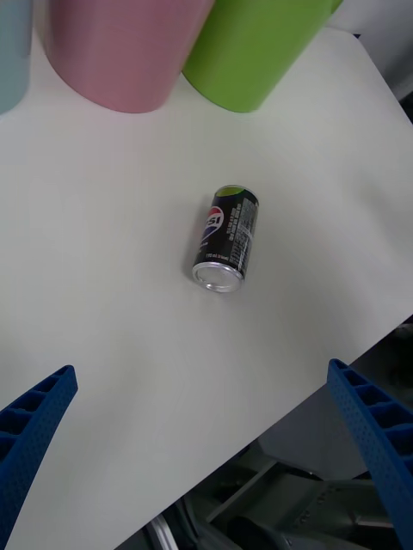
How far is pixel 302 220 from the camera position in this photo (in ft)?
1.519

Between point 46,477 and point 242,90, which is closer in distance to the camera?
point 46,477

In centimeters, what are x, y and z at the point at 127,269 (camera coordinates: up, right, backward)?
(0.7, -7.4, -32.1)

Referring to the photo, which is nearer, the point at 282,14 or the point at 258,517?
the point at 282,14

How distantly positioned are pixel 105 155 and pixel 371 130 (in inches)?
21.89

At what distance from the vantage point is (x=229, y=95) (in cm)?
46.0

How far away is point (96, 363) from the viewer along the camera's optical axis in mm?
280

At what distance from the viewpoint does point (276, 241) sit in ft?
1.394

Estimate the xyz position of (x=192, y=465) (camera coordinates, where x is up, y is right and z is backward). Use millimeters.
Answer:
(-161, -11, -286)

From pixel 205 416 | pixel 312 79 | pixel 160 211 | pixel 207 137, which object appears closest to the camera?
pixel 205 416

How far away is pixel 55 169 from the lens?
1.075 feet

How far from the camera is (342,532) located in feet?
1.279

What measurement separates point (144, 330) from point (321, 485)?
363 millimetres

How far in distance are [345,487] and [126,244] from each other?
42.4 centimetres

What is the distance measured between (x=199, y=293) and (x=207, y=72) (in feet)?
0.978

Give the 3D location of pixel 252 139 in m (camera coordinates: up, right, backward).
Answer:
(0.197, 0.068, -0.483)

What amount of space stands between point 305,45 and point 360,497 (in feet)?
1.888

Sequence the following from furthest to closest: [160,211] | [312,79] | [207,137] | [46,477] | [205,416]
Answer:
[312,79]
[207,137]
[160,211]
[205,416]
[46,477]

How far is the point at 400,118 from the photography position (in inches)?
29.59

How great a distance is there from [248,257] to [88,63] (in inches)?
10.15

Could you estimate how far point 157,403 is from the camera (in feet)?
0.953

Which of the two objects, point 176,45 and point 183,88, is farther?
point 183,88

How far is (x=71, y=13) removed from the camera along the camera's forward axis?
311 millimetres
